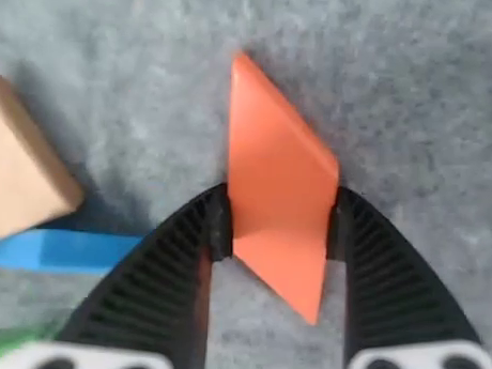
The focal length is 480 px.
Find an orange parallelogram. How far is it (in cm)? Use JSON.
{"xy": [277, 190], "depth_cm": 11.3}
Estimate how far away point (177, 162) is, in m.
0.117
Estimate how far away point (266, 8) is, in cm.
10.3
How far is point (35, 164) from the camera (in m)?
0.109
